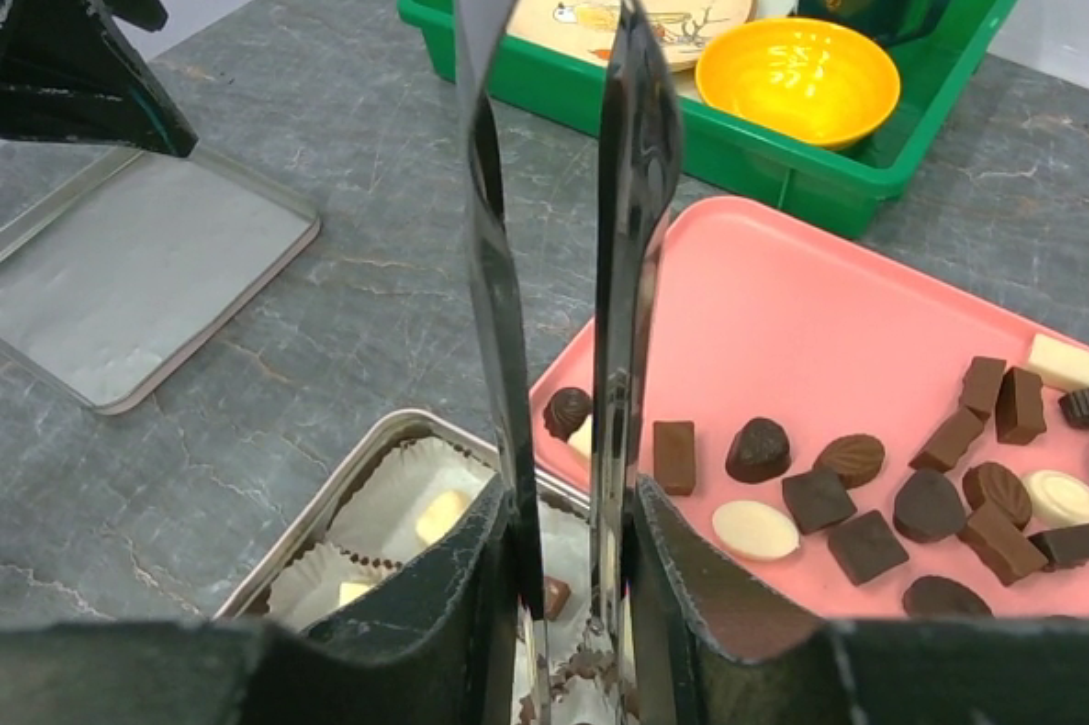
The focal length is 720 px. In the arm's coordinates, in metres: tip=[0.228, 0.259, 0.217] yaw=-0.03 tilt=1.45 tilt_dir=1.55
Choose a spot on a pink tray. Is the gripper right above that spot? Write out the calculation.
Pink tray: at (785, 323)
Spot straight below the gripper: (606, 688)
Offset right in the picture ≈ 0.107 m
Offset up in the picture ≈ 0.193 m
Picture right, in the arm's axes = (cos(yaw), sin(yaw)) = (cos(-0.03), sin(-0.03)) = (1.000, -0.030)
Picture up, in the arm's axes = (-sin(yaw), cos(yaw)) = (0.030, 1.000)
Move = offset right · picture right + offset up · picture up = 0.107 · (1.000, -0.030) + 0.193 · (0.030, 1.000) = (0.113, 0.190) m
Target = tip + move = (0.228, 0.259) + (0.113, 0.190) = (0.341, 0.449) m
Distance to move = √(0.113² + 0.190²) = 0.221 m
Lined up (within 0.02 m)? 0.221 ≥ 0.02, so no
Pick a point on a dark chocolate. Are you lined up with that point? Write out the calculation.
Dark chocolate: at (761, 448)
Spot straight below the gripper: (606, 688)
Offset right in the picture ≈ 0.080 m
Offset up in the picture ≈ 0.106 m
Picture right, in the arm's axes = (cos(yaw), sin(yaw)) = (cos(-0.03), sin(-0.03)) = (1.000, -0.030)
Picture up, in the arm's axes = (-sin(yaw), cos(yaw)) = (0.030, 1.000)
Move = offset right · picture right + offset up · picture up = 0.080 · (1.000, -0.030) + 0.106 · (0.030, 1.000) = (0.083, 0.104) m
Target = tip + move = (0.228, 0.259) + (0.083, 0.104) = (0.311, 0.363) m
Distance to move = √(0.083² + 0.104²) = 0.133 m
Lined up (within 0.02 m)? 0.133 ≥ 0.02, so no
